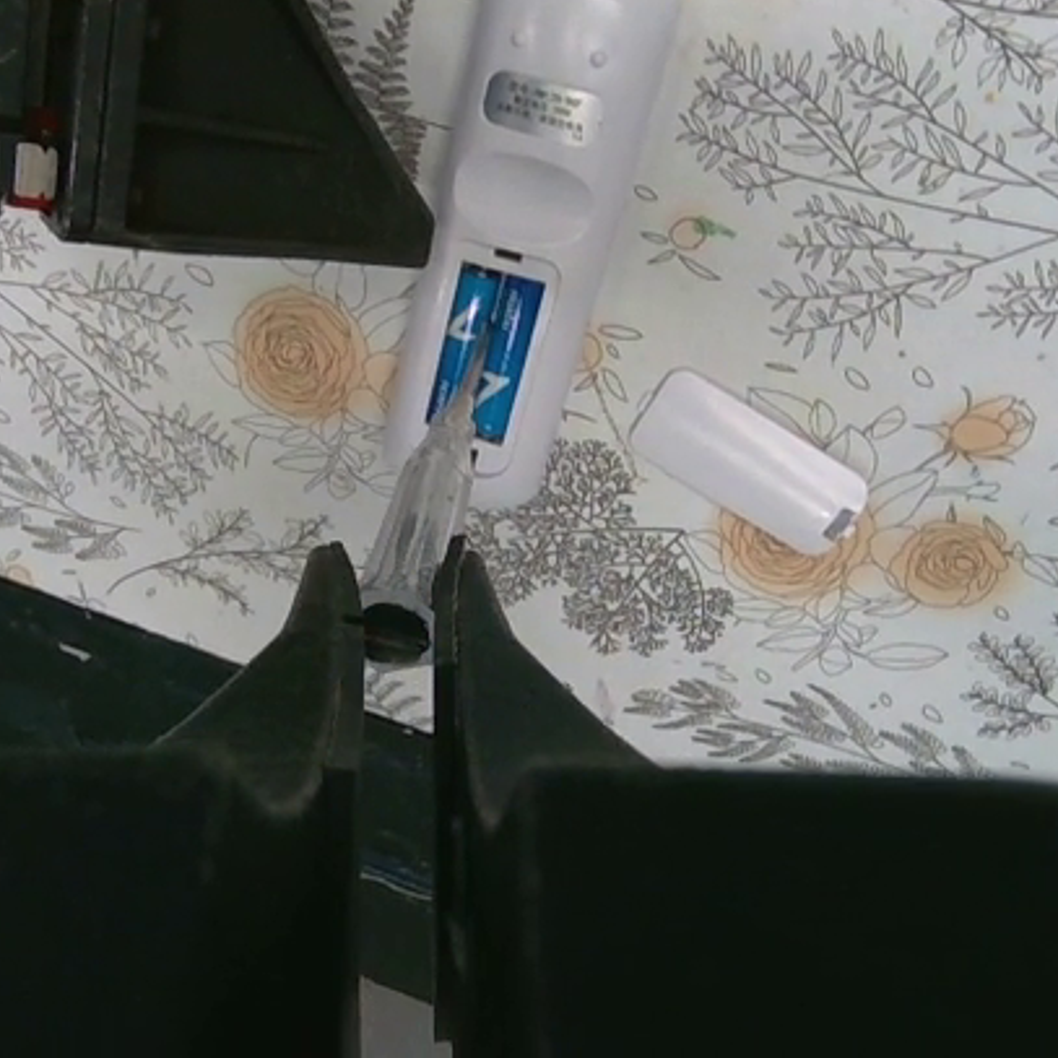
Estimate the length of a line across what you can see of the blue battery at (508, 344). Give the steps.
True size ≈ 4.3 cm
Edges: (485, 438), (525, 279)
Apparent size = √((525 − 485)² + (438 − 279)²) = 164 px
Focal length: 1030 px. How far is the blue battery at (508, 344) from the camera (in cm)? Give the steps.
Depth = focal length × true size ÷ apparent size = 1030 × 4.3 ÷ 164 = 27.0 cm
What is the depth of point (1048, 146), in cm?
22.9
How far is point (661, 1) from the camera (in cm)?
22.4
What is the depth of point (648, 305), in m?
0.265
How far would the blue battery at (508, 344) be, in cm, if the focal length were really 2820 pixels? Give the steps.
Depth = focal length × true size ÷ apparent size = 2820 × 4.3 ÷ 164 = 73.9 cm
